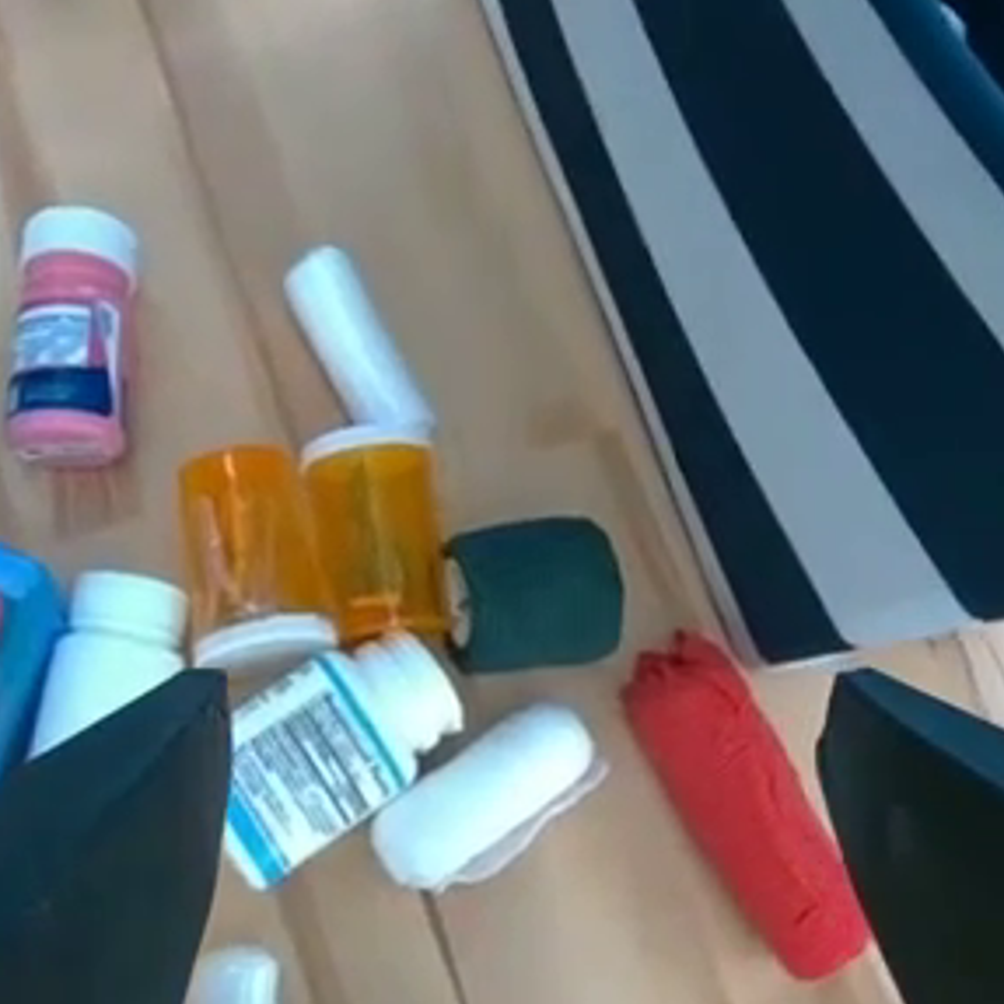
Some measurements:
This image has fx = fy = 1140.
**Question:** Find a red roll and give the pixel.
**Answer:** (750, 802)

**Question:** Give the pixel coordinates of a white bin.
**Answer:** I can't find the white bin in this picture.

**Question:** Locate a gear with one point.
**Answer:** I can't find the gear in this picture.

